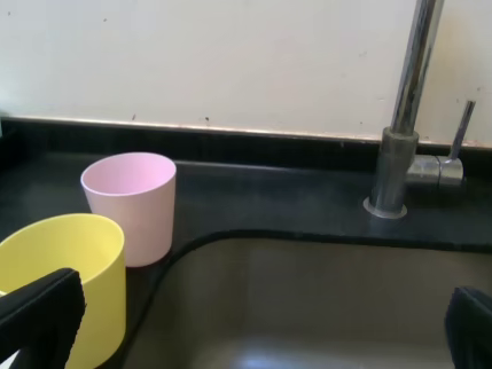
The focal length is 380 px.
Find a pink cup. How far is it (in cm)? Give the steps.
Position in the image: (130, 180)
Endpoints: (129, 154), (129, 266)
Span in the image = 266 - 154 = 112 px
Physical span ≈ 9.9 cm
Distance = focal length · physical span / span in the image = 380 · 9.9 / 112 = 33.6 cm
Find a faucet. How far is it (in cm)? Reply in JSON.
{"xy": [405, 167], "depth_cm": 39.4}
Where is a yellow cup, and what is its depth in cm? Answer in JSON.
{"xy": [73, 241], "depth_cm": 26.3}
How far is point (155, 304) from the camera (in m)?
0.305
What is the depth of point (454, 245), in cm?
38.3
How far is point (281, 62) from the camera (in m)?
0.460
